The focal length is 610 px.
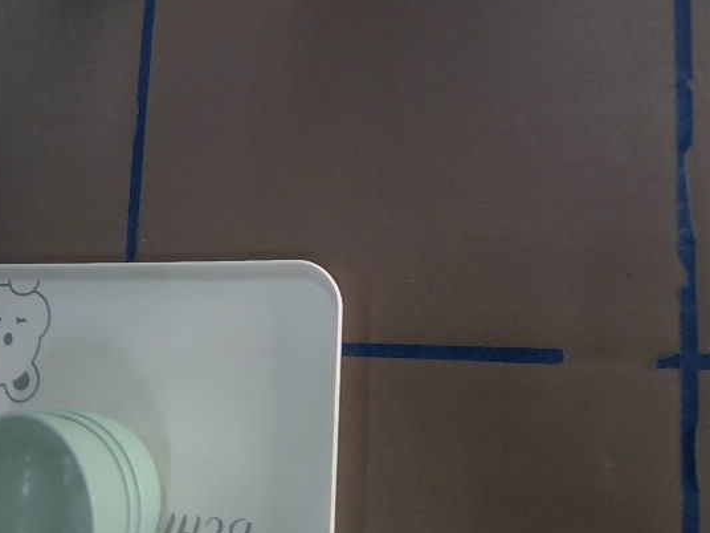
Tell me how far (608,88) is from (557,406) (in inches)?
8.26

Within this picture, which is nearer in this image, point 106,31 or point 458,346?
point 458,346

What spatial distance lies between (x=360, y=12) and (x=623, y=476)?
364 millimetres

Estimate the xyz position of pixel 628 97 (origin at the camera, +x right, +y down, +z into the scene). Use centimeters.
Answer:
(17.8, -11.0, 39.6)

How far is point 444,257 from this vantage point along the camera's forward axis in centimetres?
41.6

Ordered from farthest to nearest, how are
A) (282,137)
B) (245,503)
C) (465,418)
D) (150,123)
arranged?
(150,123)
(282,137)
(245,503)
(465,418)

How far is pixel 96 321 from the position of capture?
484 millimetres

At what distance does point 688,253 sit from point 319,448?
0.269 metres

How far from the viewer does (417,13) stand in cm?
44.3

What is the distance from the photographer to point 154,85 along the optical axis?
498mm

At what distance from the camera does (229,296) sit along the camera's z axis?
0.455 meters

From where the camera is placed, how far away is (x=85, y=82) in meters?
0.518

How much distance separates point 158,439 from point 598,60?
0.409 m

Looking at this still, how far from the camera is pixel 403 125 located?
0.435 m

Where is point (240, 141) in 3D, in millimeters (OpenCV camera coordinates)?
(-88, -96, 470)

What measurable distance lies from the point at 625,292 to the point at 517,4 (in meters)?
0.211

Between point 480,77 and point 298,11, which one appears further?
point 298,11

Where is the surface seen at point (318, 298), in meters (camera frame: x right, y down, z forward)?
(-0.026, 0.023, 0.435)

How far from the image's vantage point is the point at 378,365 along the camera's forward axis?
1.378 feet

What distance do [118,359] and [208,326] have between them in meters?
0.080

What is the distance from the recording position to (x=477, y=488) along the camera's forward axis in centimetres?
39.3

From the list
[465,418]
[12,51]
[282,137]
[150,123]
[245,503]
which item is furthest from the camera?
[12,51]

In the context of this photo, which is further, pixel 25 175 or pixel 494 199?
pixel 25 175
